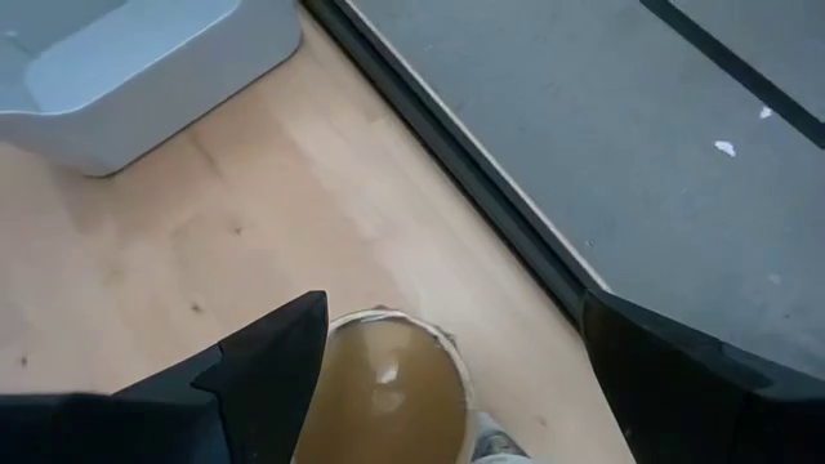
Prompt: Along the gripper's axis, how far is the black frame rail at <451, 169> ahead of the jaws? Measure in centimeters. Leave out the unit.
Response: 14.9

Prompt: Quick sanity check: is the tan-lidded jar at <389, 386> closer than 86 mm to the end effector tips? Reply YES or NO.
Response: YES

